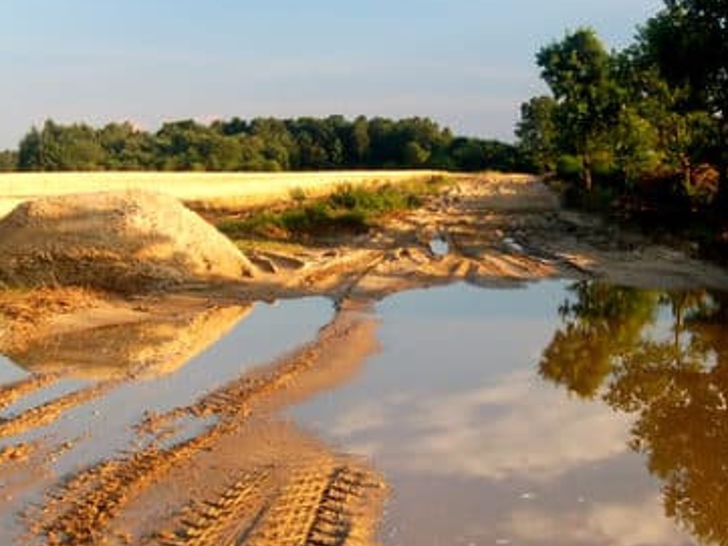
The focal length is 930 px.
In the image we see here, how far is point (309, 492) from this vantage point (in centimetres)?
658

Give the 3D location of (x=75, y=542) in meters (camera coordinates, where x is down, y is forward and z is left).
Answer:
(1.63, 5.75, 1.70)

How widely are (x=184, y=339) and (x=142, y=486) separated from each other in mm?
6565

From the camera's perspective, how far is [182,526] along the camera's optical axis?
5.95m

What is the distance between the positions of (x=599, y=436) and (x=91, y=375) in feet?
19.3

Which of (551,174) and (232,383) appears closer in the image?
(232,383)

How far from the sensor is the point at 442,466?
7.21 meters

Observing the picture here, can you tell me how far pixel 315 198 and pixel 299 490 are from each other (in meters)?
37.0

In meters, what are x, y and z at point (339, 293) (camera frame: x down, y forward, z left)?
(0.40, 17.88, 0.42)

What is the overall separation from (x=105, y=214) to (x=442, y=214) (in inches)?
818

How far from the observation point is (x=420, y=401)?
9332 millimetres

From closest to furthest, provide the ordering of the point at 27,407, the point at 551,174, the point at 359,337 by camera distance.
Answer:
1. the point at 27,407
2. the point at 359,337
3. the point at 551,174

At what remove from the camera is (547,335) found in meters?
13.1

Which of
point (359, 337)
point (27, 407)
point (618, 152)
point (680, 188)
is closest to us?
point (27, 407)

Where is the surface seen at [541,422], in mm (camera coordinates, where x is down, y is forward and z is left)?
(1384, 8390, -1649)

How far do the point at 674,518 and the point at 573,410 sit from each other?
3.01 m

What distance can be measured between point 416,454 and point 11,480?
9.88 feet

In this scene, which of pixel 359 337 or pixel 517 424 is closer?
pixel 517 424

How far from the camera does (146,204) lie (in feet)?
62.7

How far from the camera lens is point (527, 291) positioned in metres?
17.9

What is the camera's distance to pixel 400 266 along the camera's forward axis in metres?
21.4

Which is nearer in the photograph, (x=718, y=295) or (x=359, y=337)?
(x=359, y=337)

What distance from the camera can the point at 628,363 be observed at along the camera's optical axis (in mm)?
10988
